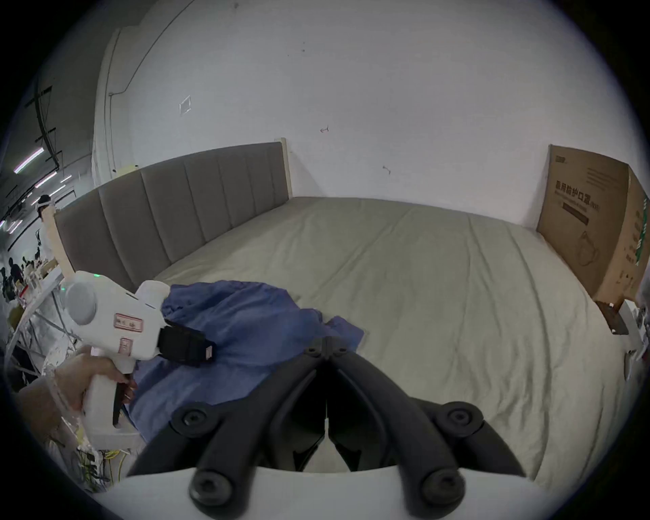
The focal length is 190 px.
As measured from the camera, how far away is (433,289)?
0.35 m

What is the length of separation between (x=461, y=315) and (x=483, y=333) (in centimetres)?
5.7

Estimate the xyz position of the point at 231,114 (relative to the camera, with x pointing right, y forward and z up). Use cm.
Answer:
(-66.8, 100.8, 104.0)

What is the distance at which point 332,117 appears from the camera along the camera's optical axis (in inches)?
32.72

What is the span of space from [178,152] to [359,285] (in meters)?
2.20

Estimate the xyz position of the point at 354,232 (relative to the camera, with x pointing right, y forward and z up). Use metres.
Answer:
(0.096, 0.616, 0.092)

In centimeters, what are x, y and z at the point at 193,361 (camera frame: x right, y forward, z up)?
(-18.5, 20.5, -14.2)

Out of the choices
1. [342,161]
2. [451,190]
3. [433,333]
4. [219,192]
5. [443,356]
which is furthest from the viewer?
[342,161]

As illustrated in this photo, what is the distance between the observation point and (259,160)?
833mm

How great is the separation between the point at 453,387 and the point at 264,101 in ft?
4.80

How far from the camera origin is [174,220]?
20.31 inches

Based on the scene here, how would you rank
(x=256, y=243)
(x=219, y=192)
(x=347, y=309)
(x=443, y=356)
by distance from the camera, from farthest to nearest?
(x=219, y=192) → (x=256, y=243) → (x=347, y=309) → (x=443, y=356)

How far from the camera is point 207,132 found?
115.8cm

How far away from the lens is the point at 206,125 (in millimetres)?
1125

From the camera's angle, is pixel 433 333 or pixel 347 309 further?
pixel 347 309

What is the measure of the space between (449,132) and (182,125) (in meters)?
2.14

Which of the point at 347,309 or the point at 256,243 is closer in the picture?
the point at 347,309

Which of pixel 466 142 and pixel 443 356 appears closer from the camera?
pixel 443 356

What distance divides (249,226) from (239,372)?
2.068 ft

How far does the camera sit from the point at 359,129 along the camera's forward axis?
32.17 inches

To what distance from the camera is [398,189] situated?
90.3 cm

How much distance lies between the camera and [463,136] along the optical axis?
62.1 centimetres

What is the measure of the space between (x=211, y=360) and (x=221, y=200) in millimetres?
654
